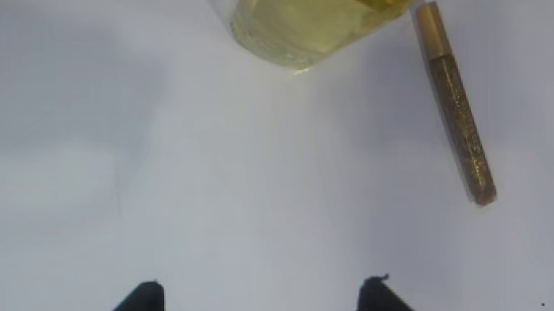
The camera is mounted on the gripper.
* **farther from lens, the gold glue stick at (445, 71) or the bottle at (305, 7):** The gold glue stick.
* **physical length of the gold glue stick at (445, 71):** 129 millimeters.
